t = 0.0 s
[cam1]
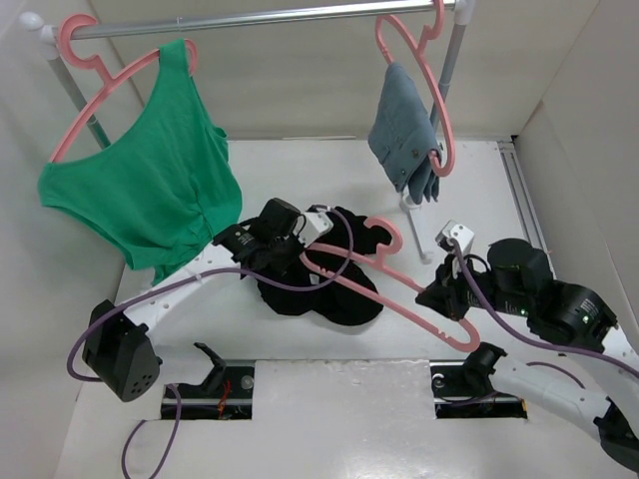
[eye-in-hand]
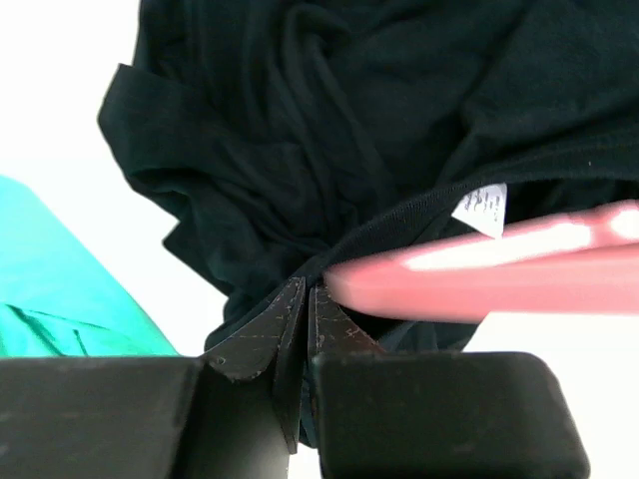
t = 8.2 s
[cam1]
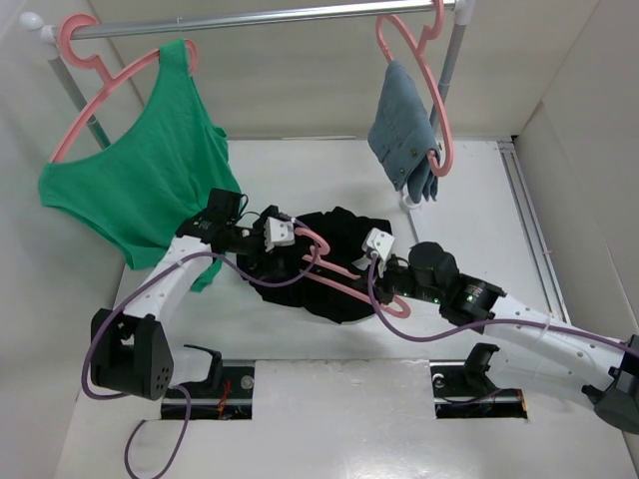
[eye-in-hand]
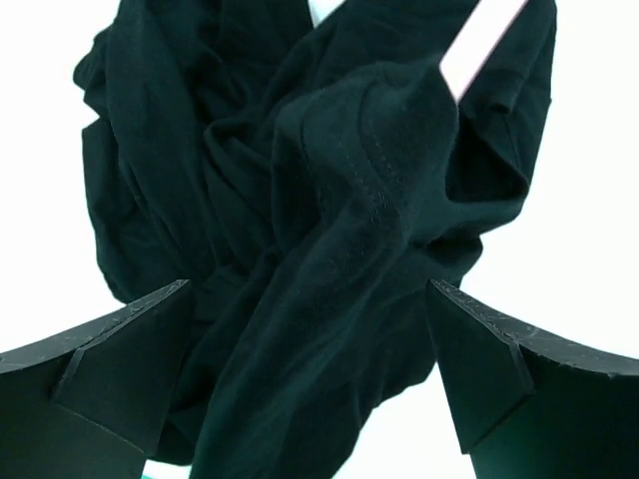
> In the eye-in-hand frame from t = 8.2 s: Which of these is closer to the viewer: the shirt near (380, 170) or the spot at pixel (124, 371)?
The spot at pixel (124, 371) is nearer.
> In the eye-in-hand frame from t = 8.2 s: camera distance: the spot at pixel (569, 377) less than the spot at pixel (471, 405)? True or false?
true
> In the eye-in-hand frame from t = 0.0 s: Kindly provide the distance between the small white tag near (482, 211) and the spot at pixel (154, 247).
Best guess: 9.5 inches.
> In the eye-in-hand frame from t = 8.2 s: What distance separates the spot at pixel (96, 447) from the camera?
Its depth is about 3.3 inches.
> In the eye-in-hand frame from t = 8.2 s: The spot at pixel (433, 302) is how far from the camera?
It's about 5.2 inches away.
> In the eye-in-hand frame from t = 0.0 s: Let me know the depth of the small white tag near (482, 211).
The small white tag near (482, 211) sits about 6.4 inches away.
